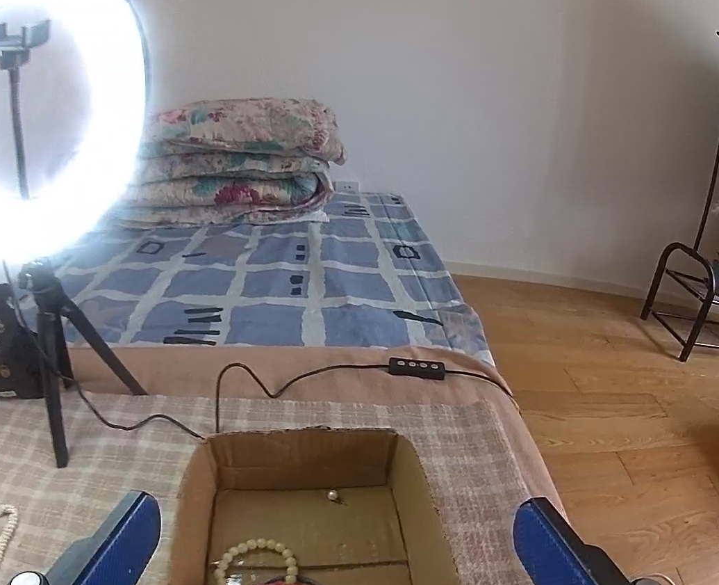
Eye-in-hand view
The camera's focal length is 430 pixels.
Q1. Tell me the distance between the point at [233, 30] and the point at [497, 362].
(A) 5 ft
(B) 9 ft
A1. (A)

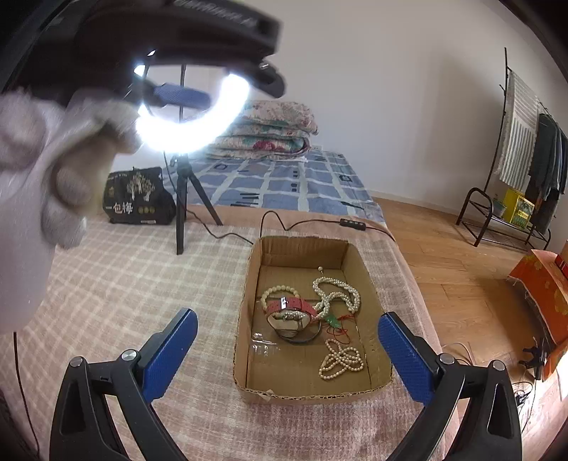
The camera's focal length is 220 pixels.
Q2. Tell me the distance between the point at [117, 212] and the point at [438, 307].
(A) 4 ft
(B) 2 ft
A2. (A)

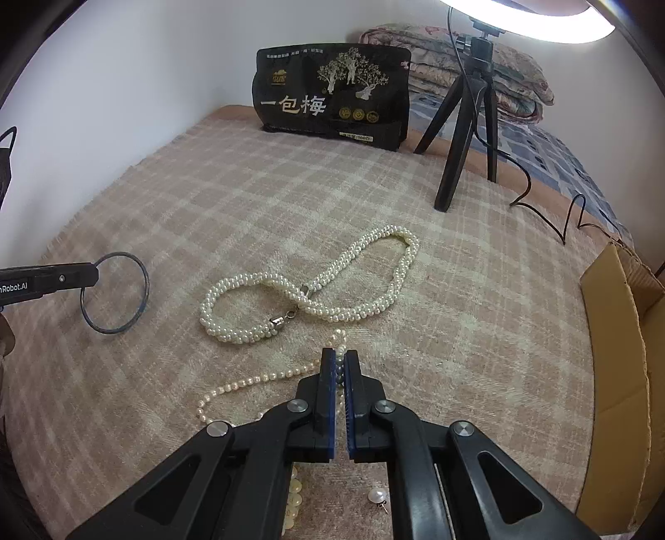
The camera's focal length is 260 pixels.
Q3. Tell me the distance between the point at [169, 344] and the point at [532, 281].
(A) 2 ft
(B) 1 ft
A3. (B)

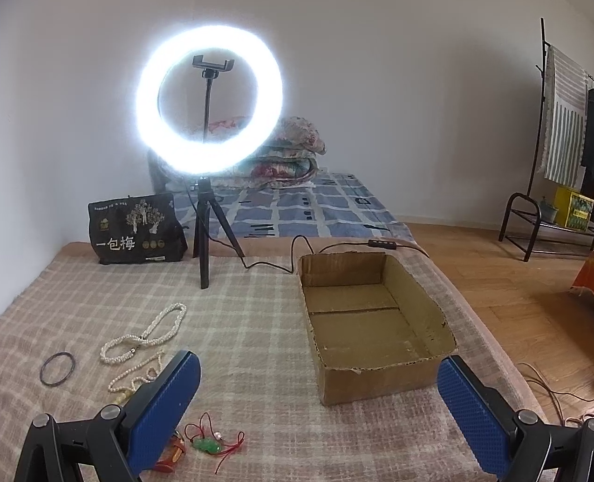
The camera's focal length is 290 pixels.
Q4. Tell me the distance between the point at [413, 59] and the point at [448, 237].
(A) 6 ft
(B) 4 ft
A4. (B)

